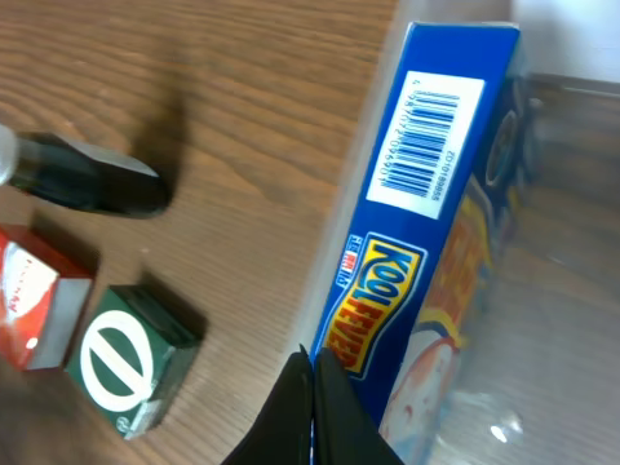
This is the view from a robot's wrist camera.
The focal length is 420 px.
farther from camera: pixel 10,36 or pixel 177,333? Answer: pixel 10,36
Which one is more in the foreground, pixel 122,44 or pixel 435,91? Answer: pixel 435,91
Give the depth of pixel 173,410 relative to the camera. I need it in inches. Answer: 9.9 inches
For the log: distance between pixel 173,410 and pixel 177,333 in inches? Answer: 2.0 inches
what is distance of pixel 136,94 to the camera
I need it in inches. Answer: 11.4 inches
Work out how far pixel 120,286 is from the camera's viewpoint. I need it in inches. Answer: 10.1 inches
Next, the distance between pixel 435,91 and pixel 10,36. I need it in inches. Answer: 16.1 inches
